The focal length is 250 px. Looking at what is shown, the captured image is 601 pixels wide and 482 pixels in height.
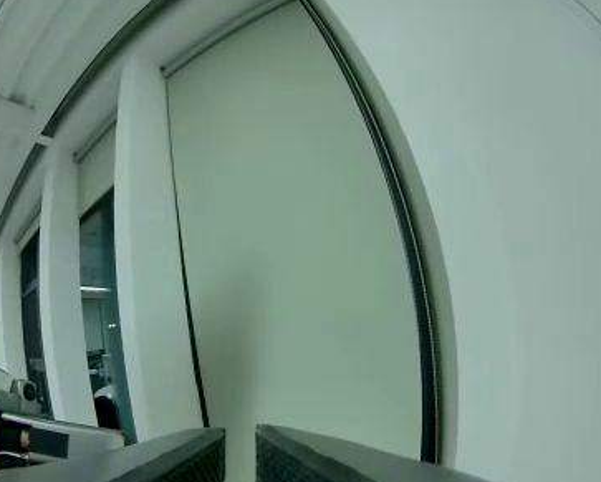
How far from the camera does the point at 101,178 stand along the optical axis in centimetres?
117.7

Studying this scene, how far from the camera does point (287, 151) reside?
0.846m

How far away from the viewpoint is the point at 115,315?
1.066 m

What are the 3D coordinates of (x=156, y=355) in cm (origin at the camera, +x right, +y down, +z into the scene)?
(-45.3, 35.2, 64.9)

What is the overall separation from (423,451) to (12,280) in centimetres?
343.2

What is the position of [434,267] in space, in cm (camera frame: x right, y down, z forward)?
(29.0, 4.6, 53.5)

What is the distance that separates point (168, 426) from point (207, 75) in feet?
4.794

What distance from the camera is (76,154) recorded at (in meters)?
1.335

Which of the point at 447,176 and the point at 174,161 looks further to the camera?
the point at 174,161

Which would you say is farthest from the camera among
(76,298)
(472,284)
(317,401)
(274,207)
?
(76,298)

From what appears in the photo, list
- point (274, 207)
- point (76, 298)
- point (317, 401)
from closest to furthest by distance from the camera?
point (317, 401) → point (274, 207) → point (76, 298)

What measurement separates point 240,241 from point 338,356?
473 millimetres

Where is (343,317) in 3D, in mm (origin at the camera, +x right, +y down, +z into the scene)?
(119, 197, 654)

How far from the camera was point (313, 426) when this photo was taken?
1.940 feet

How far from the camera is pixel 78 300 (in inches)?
42.88

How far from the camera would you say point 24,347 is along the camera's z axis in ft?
4.670

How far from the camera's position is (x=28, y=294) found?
1.506m

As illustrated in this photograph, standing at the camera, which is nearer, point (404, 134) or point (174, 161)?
point (404, 134)

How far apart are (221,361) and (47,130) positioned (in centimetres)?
196.3

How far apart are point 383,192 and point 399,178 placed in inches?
2.60

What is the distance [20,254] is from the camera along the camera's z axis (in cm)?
166.5

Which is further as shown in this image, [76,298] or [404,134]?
[76,298]

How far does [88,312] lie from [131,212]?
3.089 ft
